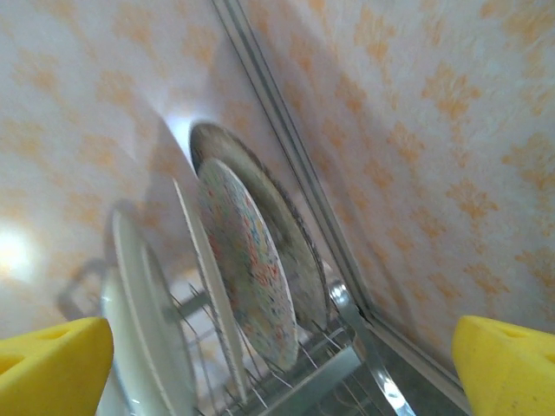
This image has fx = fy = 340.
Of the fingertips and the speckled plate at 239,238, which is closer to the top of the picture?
The speckled plate at 239,238
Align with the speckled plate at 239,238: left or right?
Left
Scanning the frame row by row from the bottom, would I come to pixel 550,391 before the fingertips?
Yes
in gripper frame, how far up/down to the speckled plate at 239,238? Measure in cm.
Down 12.6 cm
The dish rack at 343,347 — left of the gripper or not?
No
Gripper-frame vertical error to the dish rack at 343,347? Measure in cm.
Down 20.5 cm
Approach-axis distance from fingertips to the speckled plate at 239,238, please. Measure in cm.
Approx. 25.4 cm
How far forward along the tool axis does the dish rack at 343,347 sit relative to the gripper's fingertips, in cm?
Approx. 17.5 cm
